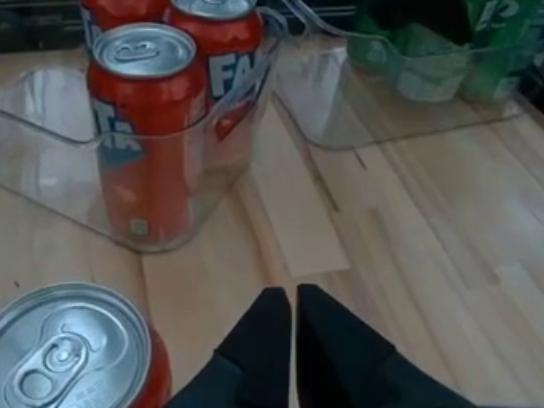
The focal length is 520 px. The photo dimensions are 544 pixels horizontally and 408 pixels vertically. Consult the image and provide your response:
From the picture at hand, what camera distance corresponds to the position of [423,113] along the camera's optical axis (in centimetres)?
48.8

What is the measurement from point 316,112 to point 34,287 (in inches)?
11.11

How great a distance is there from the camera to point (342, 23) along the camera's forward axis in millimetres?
575

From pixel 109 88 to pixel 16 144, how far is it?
0.18 metres

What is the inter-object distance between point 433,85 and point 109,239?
304 millimetres

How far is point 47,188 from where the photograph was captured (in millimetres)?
368

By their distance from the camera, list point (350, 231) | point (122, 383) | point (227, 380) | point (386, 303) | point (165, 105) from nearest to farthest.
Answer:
point (227, 380) → point (122, 383) → point (165, 105) → point (386, 303) → point (350, 231)

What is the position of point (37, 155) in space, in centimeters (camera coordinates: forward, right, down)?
(39.2, -18.3, -3.8)

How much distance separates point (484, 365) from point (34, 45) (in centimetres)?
47.6

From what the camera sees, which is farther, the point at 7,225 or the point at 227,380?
the point at 7,225

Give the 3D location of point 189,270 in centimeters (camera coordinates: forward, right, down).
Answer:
(33.3, -5.4, 4.3)

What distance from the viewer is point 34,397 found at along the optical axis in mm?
143

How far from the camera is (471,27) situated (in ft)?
1.37

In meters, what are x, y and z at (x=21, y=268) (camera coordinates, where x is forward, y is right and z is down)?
(0.318, -0.160, 0.041)

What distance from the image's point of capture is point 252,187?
15.58 inches

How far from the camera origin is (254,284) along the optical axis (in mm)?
332

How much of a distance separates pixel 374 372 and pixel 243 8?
0.956 feet

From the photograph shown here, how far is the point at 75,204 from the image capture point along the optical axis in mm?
361

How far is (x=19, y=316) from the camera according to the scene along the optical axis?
0.529ft

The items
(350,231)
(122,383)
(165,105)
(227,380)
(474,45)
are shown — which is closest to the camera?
(227,380)

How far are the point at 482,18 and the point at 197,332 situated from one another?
0.33 metres

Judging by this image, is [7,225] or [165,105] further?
[7,225]

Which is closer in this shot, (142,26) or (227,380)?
(227,380)
